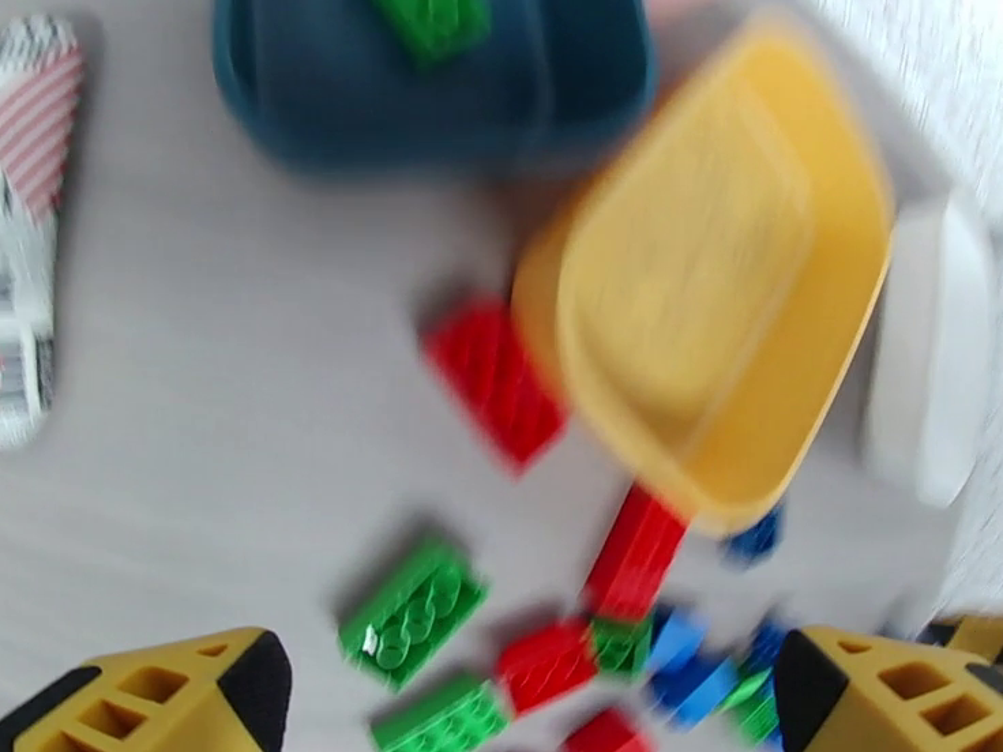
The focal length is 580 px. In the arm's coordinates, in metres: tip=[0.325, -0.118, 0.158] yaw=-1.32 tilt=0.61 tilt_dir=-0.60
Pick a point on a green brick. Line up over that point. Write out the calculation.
Green brick: pixel (623, 645)
Going straight down, the gripper lands at: (344, 489)
Error right in the picture ≈ 0.132 m
Error up in the picture ≈ -0.096 m
Picture right, in the arm's axes = (cos(yaw), sin(yaw)) = (cos(-1.32), sin(-1.32)) = (0.248, -0.969)
Picture up, in the arm's axes = (-sin(yaw), cos(yaw)) = (0.969, 0.248)
Move = error right × picture right + error up × picture up = 0.132 × (0.248, -0.969) + (-0.096) × (0.969, 0.248) = (-0.060, -0.152) m
New position = tip + move = (0.325, -0.118) + (-0.060, -0.152) = (0.265, -0.270) m
Distance to move = √((-0.060)² + (-0.152)²) = 0.163 m
Lined up already (within 0.02 m)? 0.163 ≥ 0.02, so no
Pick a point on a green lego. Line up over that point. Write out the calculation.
Green lego: pixel (391, 636)
Going straight down, the gripper lands at: (344, 489)
Error right in the picture ≈ 0.010 m
Error up in the picture ≈ -0.060 m
Picture right, in the arm's axes = (cos(yaw), sin(yaw)) = (cos(-1.32), sin(-1.32)) = (0.248, -0.969)
Picture up, in the arm's axes = (-sin(yaw), cos(yaw)) = (0.969, 0.248)
Move = error right × picture right + error up × picture up = 0.010 × (0.248, -0.969) + (-0.060) × (0.969, 0.248) = (-0.056, -0.025) m
New position = tip + move = (0.325, -0.118) + (-0.056, -0.025) = (0.269, -0.143) m
Distance to move = √((-0.056)² + (-0.025)²) = 0.061 m
Lined up already (within 0.02 m)? 0.061 ≥ 0.02, so no
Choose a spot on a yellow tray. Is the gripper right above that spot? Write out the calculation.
Yellow tray: pixel (694, 300)
Going straight down, the gripper lands at: (344, 489)
Error right in the picture ≈ 0.180 m
Error up in the picture ≈ 0.083 m
Picture right, in the arm's axes = (cos(yaw), sin(yaw)) = (cos(-1.32), sin(-1.32)) = (0.248, -0.969)
Picture up, in the arm's axes = (-sin(yaw), cos(yaw)) = (0.969, 0.248)
Move = error right × picture right + error up × picture up = 0.180 × (0.248, -0.969) + 0.083 × (0.969, 0.248) = (0.125, -0.154) m
New position = tip + move = (0.325, -0.118) + (0.125, -0.154) = (0.450, -0.272) m
Distance to move = √(0.125² + (-0.154)²) = 0.198 m
Lined up (within 0.02 m)? 0.198 ≥ 0.02, so no
